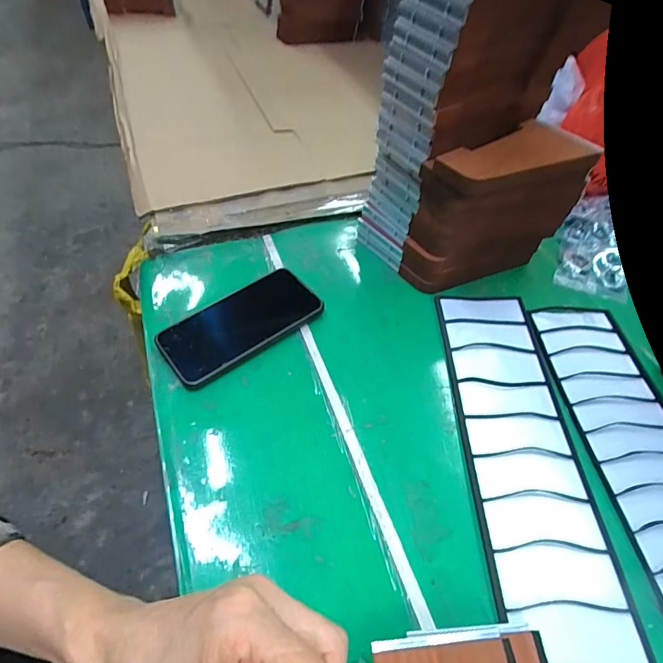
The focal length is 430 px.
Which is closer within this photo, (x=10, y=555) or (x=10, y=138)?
(x=10, y=555)

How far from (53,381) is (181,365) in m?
1.008

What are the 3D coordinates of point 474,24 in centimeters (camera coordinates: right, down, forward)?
(11.2, -24.0, 33.5)

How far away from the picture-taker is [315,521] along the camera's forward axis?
0.331m

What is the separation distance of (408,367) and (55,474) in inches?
39.52

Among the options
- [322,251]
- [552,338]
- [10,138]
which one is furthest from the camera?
[10,138]

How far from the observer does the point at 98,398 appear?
1.156 m

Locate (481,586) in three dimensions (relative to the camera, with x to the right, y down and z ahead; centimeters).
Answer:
(10.7, 18.3, 30.9)

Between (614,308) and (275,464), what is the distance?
41.4 cm

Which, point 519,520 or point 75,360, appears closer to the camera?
point 519,520

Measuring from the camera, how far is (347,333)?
455mm

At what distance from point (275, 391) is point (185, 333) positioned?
0.113 metres

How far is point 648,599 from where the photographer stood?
12.06 inches

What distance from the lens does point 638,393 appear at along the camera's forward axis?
416mm

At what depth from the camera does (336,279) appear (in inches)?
20.15

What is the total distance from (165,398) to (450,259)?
321mm

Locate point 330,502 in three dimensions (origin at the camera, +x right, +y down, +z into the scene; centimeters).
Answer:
(-0.1, 13.6, 34.0)

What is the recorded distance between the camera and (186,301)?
464 millimetres

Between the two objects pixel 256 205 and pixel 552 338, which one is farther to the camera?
pixel 256 205

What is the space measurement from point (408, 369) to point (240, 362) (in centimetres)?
16.5

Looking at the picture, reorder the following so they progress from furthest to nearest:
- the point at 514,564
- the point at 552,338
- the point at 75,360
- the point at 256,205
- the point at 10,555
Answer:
the point at 75,360 > the point at 256,205 > the point at 552,338 > the point at 514,564 > the point at 10,555

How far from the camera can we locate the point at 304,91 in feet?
3.428

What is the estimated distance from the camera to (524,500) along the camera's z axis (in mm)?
347
